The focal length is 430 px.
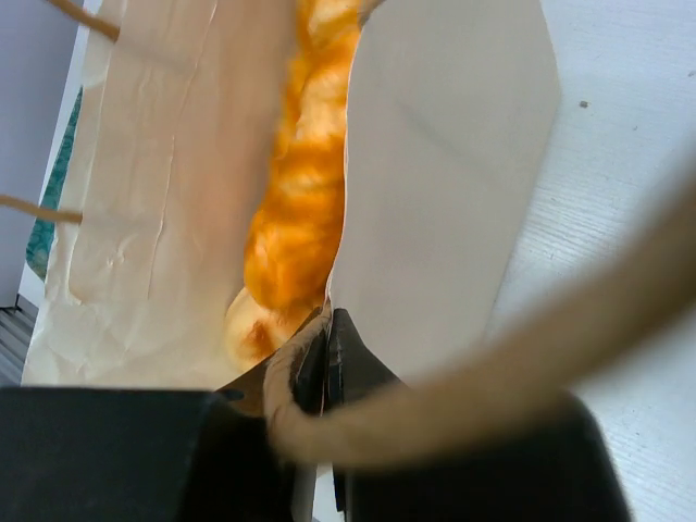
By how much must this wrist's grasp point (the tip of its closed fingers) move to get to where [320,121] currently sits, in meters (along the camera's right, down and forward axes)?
(-0.004, -0.068, 0.001)

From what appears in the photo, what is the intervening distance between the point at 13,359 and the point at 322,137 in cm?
82.7

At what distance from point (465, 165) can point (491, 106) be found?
35 mm

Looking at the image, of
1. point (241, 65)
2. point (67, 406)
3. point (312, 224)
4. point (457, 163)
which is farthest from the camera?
point (457, 163)

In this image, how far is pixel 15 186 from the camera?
703 millimetres

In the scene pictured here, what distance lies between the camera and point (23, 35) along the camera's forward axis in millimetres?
630

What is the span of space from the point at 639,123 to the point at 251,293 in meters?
0.343

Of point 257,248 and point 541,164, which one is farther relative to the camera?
point 541,164

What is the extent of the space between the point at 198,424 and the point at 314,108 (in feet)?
0.452

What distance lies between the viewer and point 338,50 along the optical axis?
15.2 centimetres

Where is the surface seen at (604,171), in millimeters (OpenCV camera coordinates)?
(210, -79, 347)

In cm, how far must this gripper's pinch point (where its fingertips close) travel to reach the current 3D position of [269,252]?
3.1

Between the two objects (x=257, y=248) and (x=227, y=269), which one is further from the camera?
(x=227, y=269)

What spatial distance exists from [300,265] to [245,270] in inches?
0.96

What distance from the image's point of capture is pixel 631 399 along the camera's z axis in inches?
13.40

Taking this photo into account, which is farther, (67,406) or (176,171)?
(176,171)

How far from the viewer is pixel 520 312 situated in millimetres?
375

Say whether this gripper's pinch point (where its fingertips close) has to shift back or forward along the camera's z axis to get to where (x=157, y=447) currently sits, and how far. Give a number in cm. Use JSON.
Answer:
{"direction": "back", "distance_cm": 11.9}

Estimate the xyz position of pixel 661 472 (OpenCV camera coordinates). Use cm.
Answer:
(24.7, 16.1, 33.2)

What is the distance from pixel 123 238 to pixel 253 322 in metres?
0.064

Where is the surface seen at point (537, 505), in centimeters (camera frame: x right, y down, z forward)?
(1.3, 1.6, 2.9)

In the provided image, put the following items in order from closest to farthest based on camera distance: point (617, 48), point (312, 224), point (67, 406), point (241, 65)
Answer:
point (67, 406) → point (312, 224) → point (241, 65) → point (617, 48)

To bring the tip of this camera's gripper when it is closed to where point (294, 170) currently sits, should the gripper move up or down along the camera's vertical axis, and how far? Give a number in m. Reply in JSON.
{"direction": "up", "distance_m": 0.051}

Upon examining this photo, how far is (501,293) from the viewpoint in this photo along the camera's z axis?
381 millimetres

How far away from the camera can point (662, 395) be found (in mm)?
331

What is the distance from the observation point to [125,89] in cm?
16.4

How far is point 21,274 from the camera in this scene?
30.06 inches
